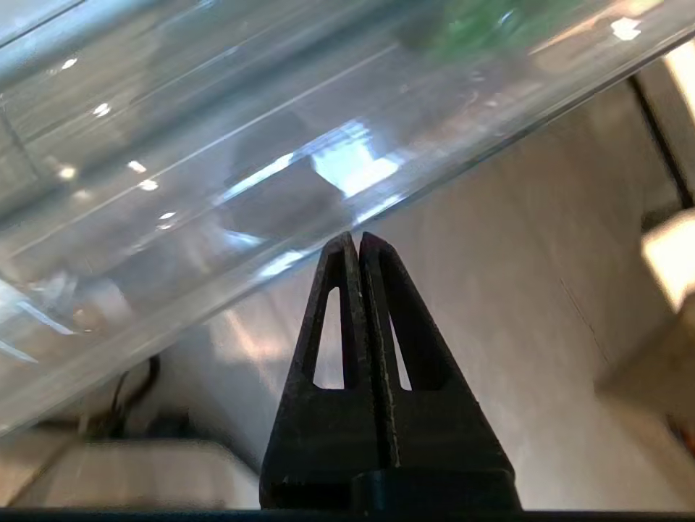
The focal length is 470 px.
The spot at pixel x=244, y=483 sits 840mm from the camera.
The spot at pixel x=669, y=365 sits 1089mm from the camera.
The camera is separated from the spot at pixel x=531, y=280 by 1148mm.
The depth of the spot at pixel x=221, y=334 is 1024mm.
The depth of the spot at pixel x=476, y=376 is 1120mm.
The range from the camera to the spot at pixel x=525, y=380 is 1142mm.
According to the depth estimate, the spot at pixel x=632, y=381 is 1133mm from the camera.
